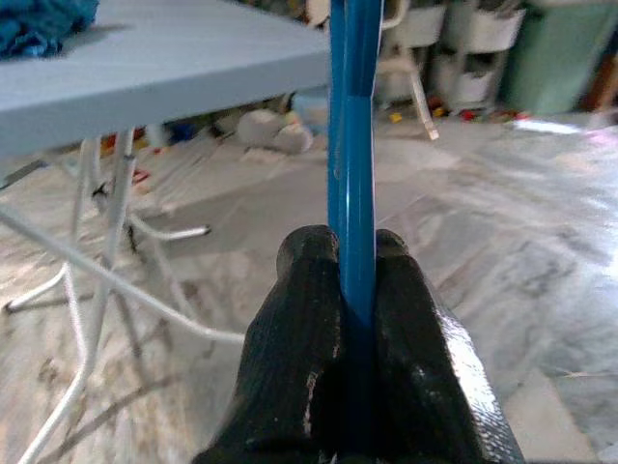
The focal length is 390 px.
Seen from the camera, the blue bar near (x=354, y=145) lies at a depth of 0.075 metres.
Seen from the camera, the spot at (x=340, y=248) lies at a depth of 0.071 metres.
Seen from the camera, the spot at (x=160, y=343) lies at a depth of 1.007 metres.
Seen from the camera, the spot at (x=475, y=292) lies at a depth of 1.104 metres.
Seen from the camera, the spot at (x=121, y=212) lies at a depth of 0.686 metres.
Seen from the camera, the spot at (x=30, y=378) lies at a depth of 0.947 metres.
